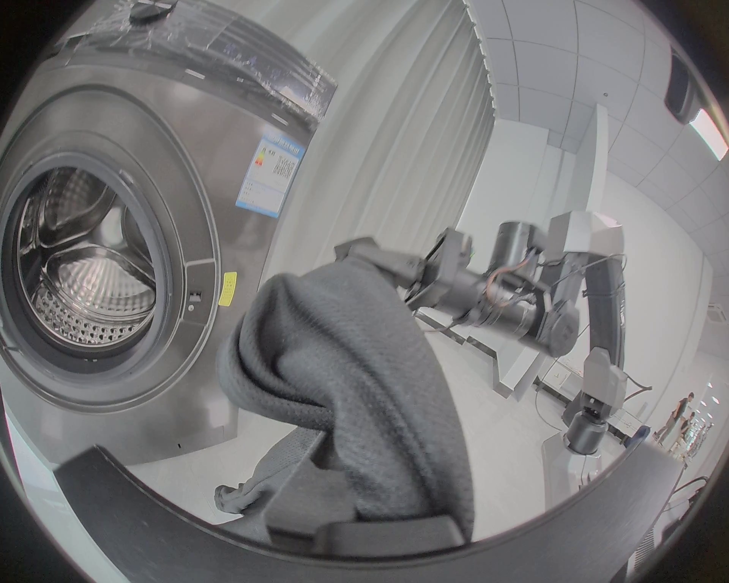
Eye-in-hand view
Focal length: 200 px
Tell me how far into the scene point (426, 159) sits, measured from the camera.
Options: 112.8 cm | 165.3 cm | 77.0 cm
112.8 cm

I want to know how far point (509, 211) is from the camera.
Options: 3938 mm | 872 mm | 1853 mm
1853 mm

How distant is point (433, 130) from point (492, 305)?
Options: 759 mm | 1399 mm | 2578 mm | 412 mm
1399 mm

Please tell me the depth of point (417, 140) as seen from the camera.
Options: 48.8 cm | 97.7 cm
97.7 cm

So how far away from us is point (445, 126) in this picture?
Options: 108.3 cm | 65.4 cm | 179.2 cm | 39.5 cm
108.3 cm

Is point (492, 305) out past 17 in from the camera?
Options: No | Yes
No

